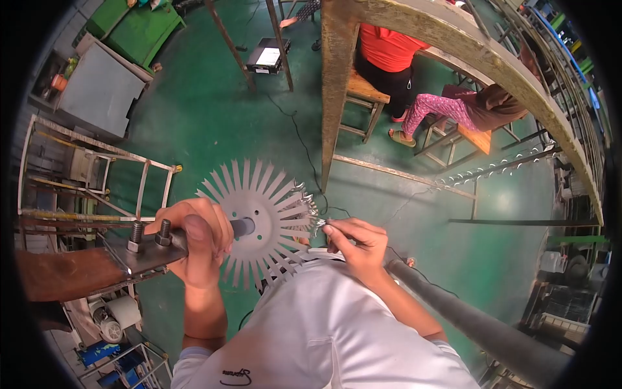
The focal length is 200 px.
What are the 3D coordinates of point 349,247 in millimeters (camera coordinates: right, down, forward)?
(55, 86, 302)

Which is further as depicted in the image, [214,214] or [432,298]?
[432,298]

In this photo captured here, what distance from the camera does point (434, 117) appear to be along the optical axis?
1534mm

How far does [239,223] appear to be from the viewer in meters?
0.30

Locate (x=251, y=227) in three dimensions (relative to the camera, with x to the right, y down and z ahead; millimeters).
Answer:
(-98, 55, 301)

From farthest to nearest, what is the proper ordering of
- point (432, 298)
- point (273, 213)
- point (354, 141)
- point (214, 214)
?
1. point (354, 141)
2. point (432, 298)
3. point (273, 213)
4. point (214, 214)

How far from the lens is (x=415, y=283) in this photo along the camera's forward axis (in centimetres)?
93.1

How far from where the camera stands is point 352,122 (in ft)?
5.00

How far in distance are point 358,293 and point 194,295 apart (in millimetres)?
265

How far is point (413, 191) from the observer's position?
156.6 centimetres

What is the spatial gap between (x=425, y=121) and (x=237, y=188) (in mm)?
1875

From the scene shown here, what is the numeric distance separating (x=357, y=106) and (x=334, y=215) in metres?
0.93

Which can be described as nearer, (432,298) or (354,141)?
(432,298)

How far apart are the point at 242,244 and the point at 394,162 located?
1597 mm

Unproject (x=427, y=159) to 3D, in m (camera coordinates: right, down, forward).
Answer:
(0.967, -0.281, 1.493)

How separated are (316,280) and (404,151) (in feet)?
5.08

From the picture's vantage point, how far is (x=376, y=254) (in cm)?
29.8

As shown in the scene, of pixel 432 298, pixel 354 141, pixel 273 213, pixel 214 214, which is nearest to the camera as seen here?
pixel 214 214

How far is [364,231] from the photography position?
30.0 centimetres

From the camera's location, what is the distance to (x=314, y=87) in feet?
4.88

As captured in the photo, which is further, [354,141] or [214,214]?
[354,141]

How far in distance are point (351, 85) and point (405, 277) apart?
3.858 ft

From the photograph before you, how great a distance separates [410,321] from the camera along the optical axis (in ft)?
1.00
